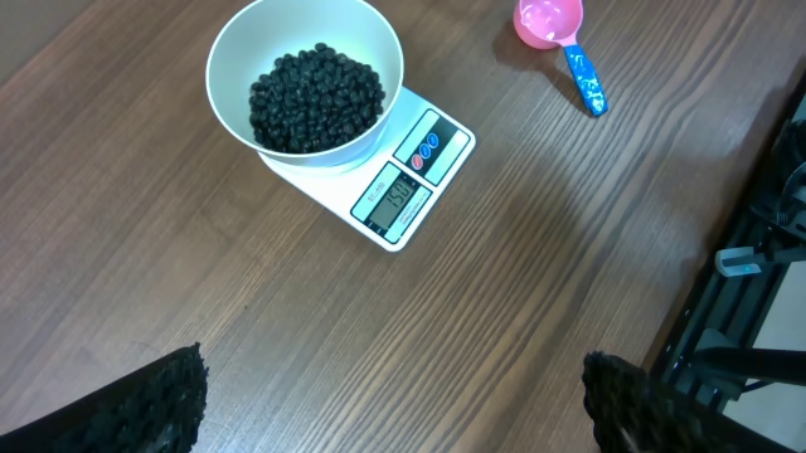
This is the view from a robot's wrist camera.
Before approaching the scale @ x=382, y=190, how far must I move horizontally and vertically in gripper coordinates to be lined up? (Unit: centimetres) Left: 2.3 centimetres, down: 7.3 centimetres.
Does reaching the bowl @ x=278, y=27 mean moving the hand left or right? Left.
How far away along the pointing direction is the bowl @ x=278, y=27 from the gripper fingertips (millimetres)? 361 millimetres.
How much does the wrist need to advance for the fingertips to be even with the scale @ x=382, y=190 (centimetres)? 30.8 centimetres.
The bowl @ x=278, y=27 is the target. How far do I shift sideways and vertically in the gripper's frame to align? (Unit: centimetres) Left: 12.1 centimetres, up: 7.3 centimetres.
